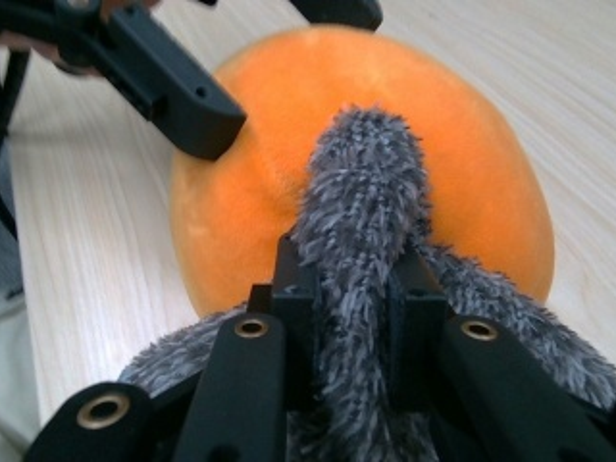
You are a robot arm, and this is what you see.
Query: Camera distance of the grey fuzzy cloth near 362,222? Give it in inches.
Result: ~3.4 inches
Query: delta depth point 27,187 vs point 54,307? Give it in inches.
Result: ~1.9 inches
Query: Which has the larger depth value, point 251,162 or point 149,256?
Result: point 149,256
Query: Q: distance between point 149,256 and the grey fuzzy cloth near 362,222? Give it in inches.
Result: ~6.5 inches
